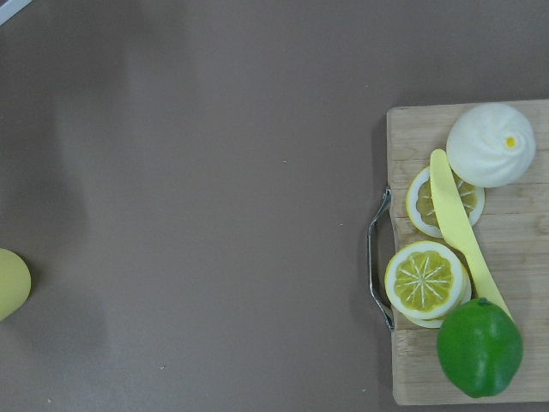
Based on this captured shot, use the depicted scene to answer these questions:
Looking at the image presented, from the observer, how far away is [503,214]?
0.31 m

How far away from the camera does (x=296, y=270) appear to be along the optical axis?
0.33 metres

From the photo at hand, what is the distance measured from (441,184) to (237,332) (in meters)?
0.20

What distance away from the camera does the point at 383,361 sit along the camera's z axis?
0.34 metres

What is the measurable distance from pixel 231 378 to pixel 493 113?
0.955 ft

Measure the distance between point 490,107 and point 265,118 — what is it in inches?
6.47

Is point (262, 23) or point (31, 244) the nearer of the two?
point (262, 23)

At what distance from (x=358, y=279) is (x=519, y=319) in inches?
5.02

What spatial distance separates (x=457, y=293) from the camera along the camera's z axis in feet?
0.98

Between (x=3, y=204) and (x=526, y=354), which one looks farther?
(x=3, y=204)

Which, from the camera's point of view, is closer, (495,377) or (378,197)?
(495,377)

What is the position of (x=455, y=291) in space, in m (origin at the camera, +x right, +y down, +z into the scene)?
(0.134, 0.062, 0.297)

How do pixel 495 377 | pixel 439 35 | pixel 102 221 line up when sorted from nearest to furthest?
pixel 495 377, pixel 439 35, pixel 102 221

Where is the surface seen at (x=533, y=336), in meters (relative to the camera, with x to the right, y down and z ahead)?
(0.204, 0.101, 0.313)

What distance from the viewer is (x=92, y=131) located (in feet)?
1.09

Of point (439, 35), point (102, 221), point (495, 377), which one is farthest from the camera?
point (102, 221)

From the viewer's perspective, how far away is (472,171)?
27.9 cm

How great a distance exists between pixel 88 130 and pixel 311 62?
7.58 inches

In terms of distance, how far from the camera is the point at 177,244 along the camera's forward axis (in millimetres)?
337

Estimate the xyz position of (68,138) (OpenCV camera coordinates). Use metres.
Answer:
(-0.173, -0.059, 0.335)

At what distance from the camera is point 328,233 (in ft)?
1.08

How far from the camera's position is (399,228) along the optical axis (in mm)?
313

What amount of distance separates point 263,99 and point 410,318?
0.682 feet
